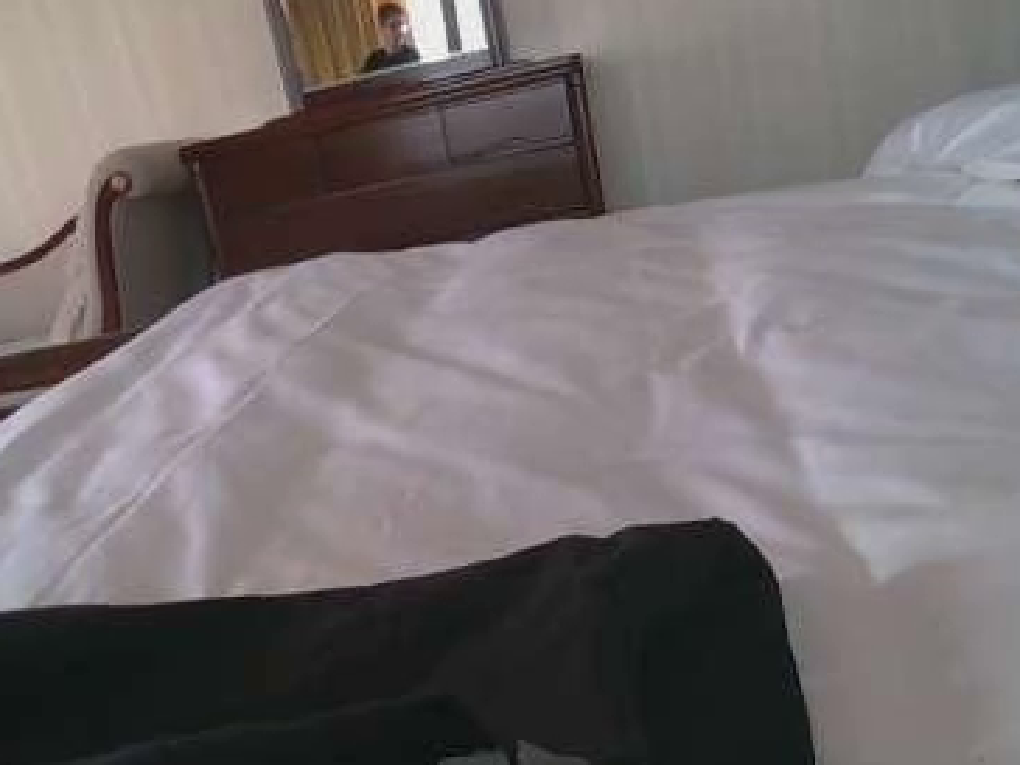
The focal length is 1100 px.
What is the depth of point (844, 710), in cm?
34.6
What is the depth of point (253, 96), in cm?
354.3
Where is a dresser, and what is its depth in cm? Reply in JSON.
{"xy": [458, 158], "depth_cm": 307.1}
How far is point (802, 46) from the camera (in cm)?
326.2
